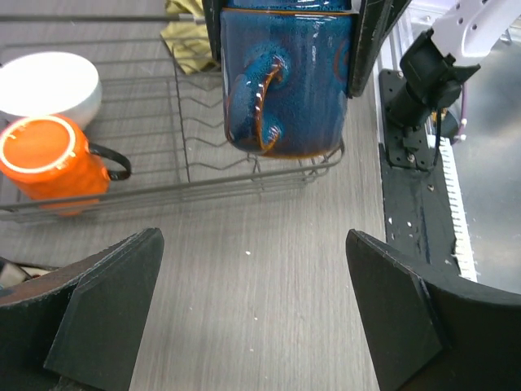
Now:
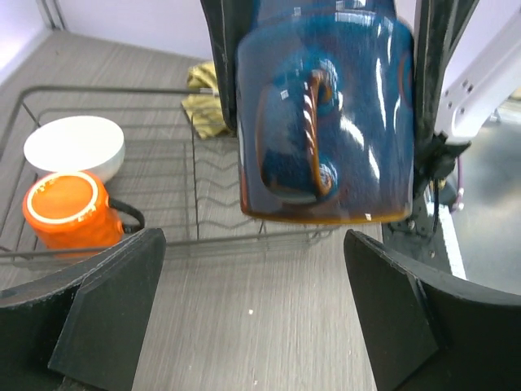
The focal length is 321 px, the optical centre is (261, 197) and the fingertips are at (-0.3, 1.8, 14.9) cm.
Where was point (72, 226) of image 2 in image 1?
[52, 174]
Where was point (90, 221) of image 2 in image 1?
[71, 169]
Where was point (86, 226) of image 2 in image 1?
[68, 174]
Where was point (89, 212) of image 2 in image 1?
[69, 159]
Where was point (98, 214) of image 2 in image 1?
[78, 161]
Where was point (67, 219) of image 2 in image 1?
[45, 168]
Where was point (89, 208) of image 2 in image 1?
[67, 155]
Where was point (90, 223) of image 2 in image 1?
[72, 171]
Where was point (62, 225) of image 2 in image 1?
[40, 174]
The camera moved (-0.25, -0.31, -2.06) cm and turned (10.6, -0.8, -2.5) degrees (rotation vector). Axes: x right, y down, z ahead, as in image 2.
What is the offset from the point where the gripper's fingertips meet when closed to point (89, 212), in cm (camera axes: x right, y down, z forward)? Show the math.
In image 1: (69, 159)
Lens distortion: small, but the shift is too small to rely on once the turn is undone
Depth by eye ~ 34.0 cm
Right of the camera = (x - centre x) * depth / focal length = (89 - 261) * 34.0 / 321 = -18.2 cm
Down from the camera = (y - centre y) * depth / focal length = (212 - 197) * 34.0 / 321 = 1.6 cm
From the fingertips = (right, down, depth) - fingertips = (-18.2, 1.6, 34.0) - (-0.3, 1.8, 14.9) = (-17.9, -0.2, 19.1) cm
Between the fingers? no
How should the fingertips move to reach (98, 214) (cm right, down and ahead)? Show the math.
In image 1: (78, 161)
Lens distortion: small
Corrected for the turn = (78, 161) rotated by (-10.6, 0.8, 2.5) degrees = (85, 213)
Disparity in x = 85 - 98 = -13 px
Pixels from centre = 85 - 261 = -176 px
Depth = (focal length * move right - pixels from centre * move ahead) / disparity = (321 * (-0.25) - (-176) * (-2.06)) / (-13) = (-80.25 - 362.56) / (-13) = -442.81 / (-13) = 34.1 cm
Right of the camera ~ -17.5 cm
Down from the camera ~ 1.9 cm
From the fingertips = (right, down, depth) - fingertips = (-17.5, 1.9, 34.1) - (-0.3, 1.8, 14.9) = (-17.2, 0.1, 19.2) cm
Between the fingers? no
